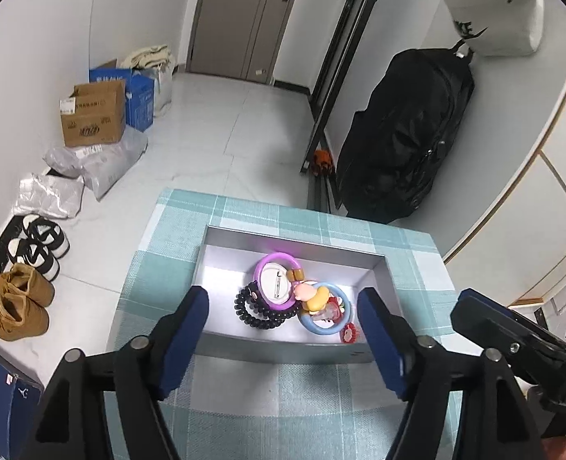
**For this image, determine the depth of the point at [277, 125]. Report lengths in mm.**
About 1510 mm.

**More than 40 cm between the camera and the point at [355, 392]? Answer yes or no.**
No.

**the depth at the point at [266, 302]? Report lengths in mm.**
About 215 mm.

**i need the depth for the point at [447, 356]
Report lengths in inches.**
About 2.4 in.

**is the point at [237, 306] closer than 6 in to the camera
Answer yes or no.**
No.

